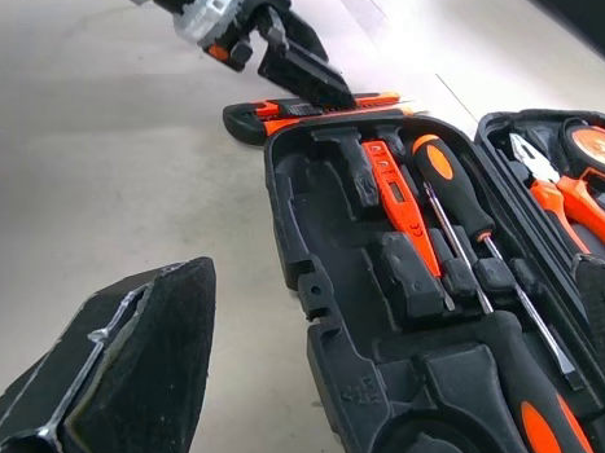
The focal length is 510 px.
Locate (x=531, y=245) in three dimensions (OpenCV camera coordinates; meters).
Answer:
(0.128, 0.011, 0.279)

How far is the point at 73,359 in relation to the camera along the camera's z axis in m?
0.06

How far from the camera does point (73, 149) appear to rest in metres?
0.31

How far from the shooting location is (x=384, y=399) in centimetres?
21.5

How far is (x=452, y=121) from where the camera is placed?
38.0cm

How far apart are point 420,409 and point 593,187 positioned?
0.21m

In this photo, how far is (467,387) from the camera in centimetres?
22.2

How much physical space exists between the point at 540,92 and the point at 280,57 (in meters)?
0.25

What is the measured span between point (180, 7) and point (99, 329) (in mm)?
286

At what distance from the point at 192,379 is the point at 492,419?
0.17 meters

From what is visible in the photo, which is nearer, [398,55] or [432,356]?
[432,356]

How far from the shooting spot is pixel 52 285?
0.820ft

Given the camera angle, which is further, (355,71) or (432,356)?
(355,71)

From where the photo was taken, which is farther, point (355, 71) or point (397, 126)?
point (355, 71)

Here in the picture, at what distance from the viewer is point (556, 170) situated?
329 mm

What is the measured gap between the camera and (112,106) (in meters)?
0.34

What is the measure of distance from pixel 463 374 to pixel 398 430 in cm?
3.9

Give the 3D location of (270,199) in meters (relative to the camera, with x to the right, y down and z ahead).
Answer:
(-0.017, -0.014, 0.277)

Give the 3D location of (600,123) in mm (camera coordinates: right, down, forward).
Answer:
(221, -76, 364)

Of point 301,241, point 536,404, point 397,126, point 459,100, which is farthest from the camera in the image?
point 459,100

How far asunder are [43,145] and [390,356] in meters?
0.23

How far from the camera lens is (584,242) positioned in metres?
0.30

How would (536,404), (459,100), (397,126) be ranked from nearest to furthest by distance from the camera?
1. (536,404)
2. (397,126)
3. (459,100)
